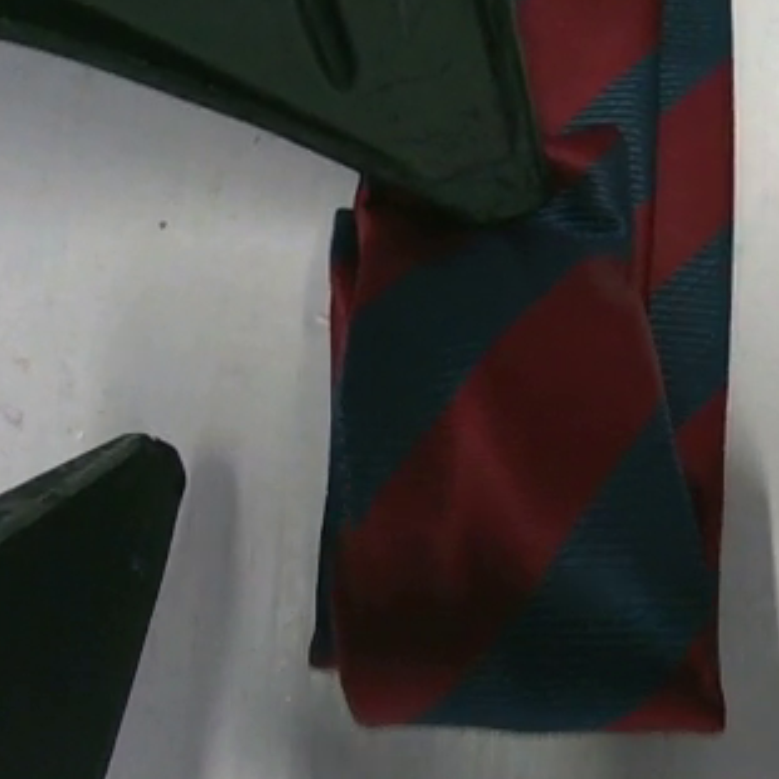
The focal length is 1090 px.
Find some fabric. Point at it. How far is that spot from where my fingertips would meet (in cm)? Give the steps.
Where the fingertips would meet: pixel (487, 467), depth ≈ 14.9 cm
Fabric: pixel (527, 331), depth ≈ 14.4 cm
Forward = object depth − fingertip depth = 14.4 − 14.9 = -0.5 cm
Right of the fingertips ≈ 0.5 cm
Down from the fingertips ≈ -1.9 cm
Total distance = √(forward² + right² + down²) = √((-0.5)² + 0.5² + (-1.9)²) = 2.0 cm
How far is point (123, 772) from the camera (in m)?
0.158
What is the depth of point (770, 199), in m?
0.184
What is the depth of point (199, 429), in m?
0.172
